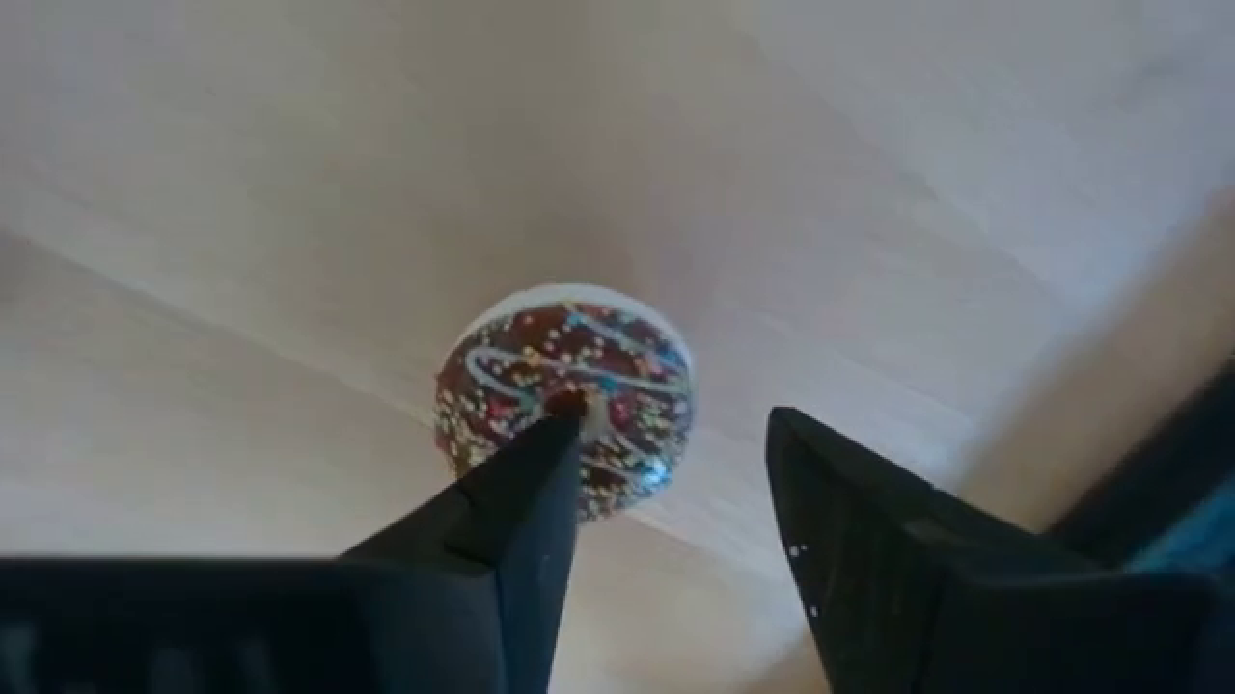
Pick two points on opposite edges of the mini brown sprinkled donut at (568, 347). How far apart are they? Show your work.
Real size ≈ 4.3 cm
Edges: (452, 353), (685, 436)
Size in pixels = √((685 − 452)² + (436 − 353)²) = 247 px
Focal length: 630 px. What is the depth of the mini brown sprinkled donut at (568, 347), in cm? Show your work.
Depth = focal length × real size ÷ size in pixels = 630 × 4.3 ÷ 247 = 11.0 cm
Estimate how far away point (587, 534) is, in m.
0.142
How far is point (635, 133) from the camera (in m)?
0.106
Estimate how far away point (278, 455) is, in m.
0.123
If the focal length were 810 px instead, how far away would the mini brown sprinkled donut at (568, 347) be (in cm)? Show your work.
Depth = focal length × real size ÷ size in pixels = 810 × 4.3 ÷ 247 = 14.1 cm
